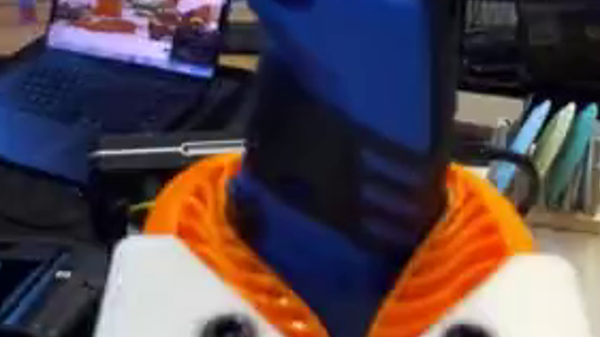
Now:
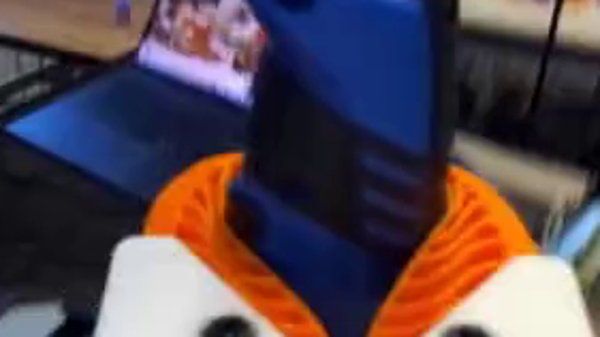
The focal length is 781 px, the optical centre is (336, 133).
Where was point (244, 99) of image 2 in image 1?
[165, 65]
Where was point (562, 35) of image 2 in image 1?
out of view
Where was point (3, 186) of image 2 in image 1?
out of view
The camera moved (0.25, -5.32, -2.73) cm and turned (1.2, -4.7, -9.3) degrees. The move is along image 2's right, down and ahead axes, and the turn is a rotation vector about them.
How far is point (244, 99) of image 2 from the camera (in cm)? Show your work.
In image 1: (165, 65)
Lens distortion: small
Without the rotation = (165, 65) rotated by (-1.2, 4.7, 9.3) degrees = (243, 61)
Disparity in y = 61 − 99 = -38 px
Pixels from centre = 61 − 133 = -72 px
Depth = (focal length × move down − pixels from centre × move ahead) / disparity = (781 × (-5.32) − (-72) × (-2.73)) / (-38) = (-4154.92 − 196.56) / (-38) = -4351.48 / (-38) = 114.5 cm
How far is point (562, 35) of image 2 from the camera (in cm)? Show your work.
In image 1: out of view, so can't triangulate
Depth by eye ≈ 212.7 cm
